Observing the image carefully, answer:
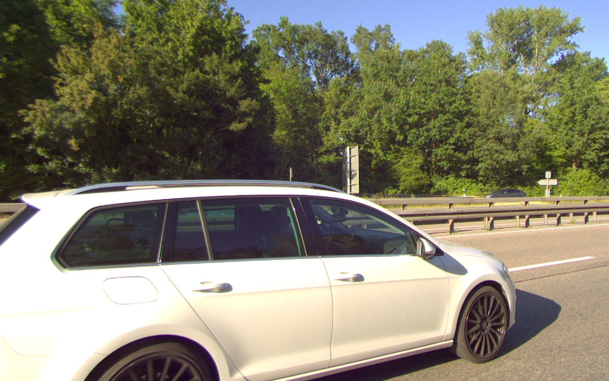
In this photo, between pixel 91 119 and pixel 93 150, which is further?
pixel 93 150

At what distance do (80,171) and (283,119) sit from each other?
33704 millimetres

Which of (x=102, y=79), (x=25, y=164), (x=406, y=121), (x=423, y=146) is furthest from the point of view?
(x=423, y=146)

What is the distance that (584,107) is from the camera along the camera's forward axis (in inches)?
2026

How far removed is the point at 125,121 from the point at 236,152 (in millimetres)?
6662

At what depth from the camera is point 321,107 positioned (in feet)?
184

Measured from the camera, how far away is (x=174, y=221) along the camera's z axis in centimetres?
237

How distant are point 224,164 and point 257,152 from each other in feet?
8.67

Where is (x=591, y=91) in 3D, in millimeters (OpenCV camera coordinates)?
(37763, -12513, 50242)

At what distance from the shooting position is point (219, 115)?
24075 mm

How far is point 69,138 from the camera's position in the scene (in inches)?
756

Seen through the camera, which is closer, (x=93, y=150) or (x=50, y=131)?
(x=50, y=131)

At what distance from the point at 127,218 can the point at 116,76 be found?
21252 millimetres

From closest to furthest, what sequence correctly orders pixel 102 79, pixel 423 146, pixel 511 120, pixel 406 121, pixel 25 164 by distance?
pixel 102 79 → pixel 25 164 → pixel 511 120 → pixel 406 121 → pixel 423 146

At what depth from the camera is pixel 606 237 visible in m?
10.3

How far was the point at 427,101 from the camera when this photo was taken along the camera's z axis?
46529 mm

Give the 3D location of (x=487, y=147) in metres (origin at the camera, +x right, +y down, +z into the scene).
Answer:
(22.04, -4.90, 46.84)

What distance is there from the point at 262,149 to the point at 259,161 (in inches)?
31.7

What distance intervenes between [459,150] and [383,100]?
11248 mm

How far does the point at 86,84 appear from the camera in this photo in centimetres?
1849

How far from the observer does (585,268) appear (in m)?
6.70

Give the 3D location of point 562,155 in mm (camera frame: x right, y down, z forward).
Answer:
(36586, -4718, 54534)
